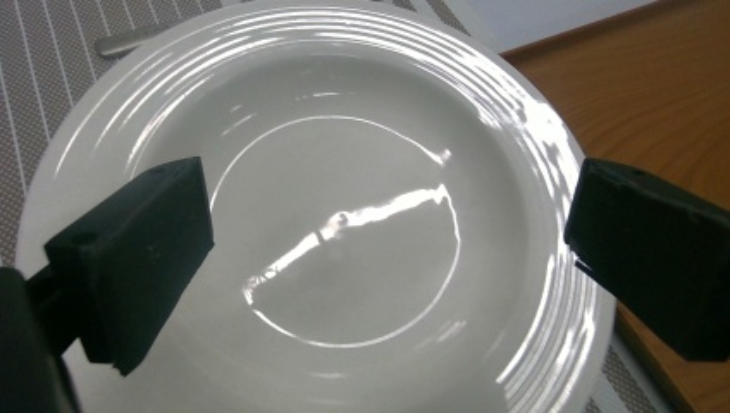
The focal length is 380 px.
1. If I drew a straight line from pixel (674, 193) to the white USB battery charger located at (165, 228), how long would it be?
There isn't a white USB battery charger in this view.
2. Give me the direct distance from pixel (293, 384) to pixel (496, 363).
2.8 inches
3. Let me know whether pixel (612, 81) is farther from the camera than 20 inches.
No
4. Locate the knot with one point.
This photo doesn't show any knot.
